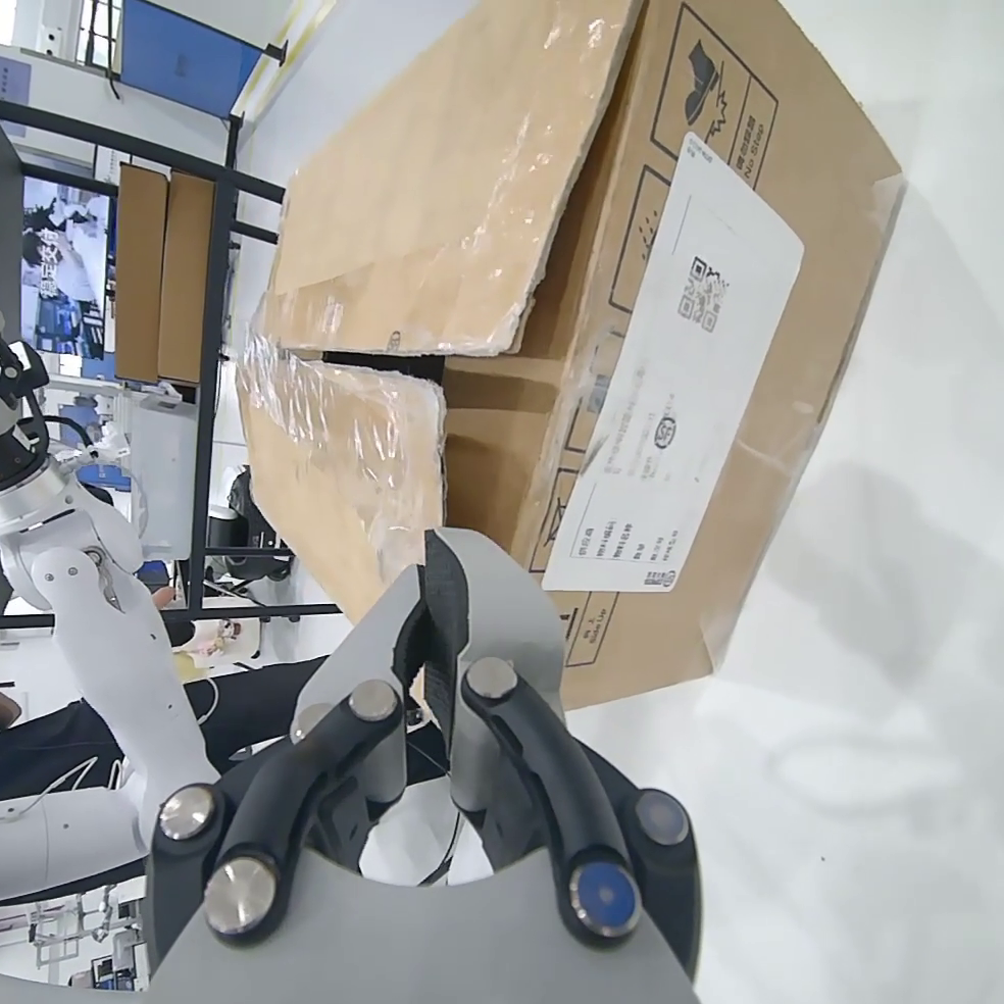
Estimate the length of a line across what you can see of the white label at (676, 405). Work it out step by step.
True span ~ 13.6 cm
Endpoints: (617, 591), (747, 186)
Span in pixels = sqrt((747 - 617)**2 + (591 - 186)**2) = 425 px
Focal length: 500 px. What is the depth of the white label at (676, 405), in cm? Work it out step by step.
Distance = focal length * true span / span in pixels = 500 * 13.6 / 425 = 16.0 cm
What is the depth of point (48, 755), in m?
0.746
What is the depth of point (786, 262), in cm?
16.4
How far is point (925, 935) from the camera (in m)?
0.178
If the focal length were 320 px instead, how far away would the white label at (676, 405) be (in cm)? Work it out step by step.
Distance = focal length * true span / span in pixels = 320 * 13.6 / 425 = 10.2 cm
